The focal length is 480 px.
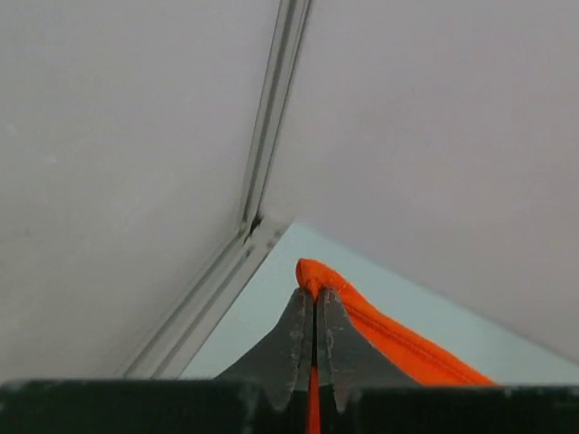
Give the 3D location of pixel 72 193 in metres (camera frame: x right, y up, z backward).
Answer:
(-0.161, 0.018, -0.359)

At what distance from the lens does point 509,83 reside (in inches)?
20.21

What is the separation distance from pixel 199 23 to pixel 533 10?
32.9 centimetres

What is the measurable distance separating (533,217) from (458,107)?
0.182m

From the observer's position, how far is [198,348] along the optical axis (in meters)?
0.631

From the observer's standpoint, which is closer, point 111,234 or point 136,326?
point 111,234

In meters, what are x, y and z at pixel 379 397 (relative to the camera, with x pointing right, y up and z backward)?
(0.006, -0.013, -0.032)

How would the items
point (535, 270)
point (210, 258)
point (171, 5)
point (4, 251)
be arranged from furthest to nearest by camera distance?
point (210, 258) > point (535, 270) > point (171, 5) > point (4, 251)

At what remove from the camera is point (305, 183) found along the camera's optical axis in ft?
2.388

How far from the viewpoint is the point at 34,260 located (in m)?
0.353

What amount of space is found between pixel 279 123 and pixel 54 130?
1.301ft

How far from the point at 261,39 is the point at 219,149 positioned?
0.450 ft

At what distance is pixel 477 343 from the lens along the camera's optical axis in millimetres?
695

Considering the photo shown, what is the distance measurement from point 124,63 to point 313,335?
0.305 meters

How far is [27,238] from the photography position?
0.335 meters

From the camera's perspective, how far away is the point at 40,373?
434 millimetres

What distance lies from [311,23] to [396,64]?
114 mm

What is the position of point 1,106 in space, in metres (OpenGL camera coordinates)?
(-0.157, 0.060, -0.267)

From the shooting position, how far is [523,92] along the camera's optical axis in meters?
0.513

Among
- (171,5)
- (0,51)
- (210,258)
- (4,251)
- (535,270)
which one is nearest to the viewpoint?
(0,51)

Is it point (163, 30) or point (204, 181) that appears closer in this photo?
point (163, 30)

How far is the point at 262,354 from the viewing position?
0.295 feet
